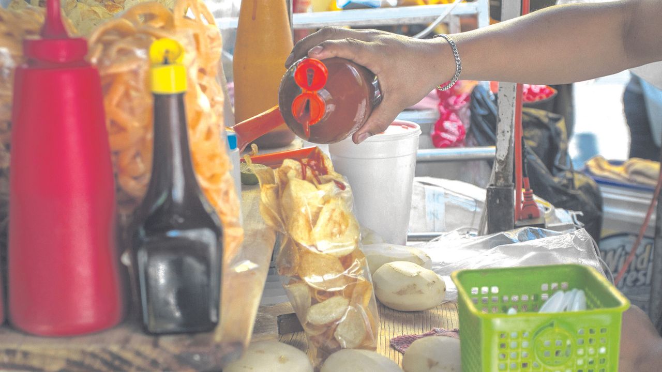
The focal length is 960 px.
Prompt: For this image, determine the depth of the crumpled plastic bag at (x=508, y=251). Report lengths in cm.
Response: Approximately 121.1 cm.

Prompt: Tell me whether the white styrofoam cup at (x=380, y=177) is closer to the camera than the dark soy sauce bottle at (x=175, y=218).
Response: No

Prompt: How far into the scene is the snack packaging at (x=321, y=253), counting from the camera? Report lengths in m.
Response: Around 0.961 m.

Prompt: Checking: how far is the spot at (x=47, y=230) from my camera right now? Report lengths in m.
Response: The camera is 0.688 m from the spot at (x=47, y=230).

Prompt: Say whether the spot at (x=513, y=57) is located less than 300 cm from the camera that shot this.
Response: Yes

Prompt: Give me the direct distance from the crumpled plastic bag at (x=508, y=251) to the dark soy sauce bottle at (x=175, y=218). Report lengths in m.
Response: Just about 0.621 m.

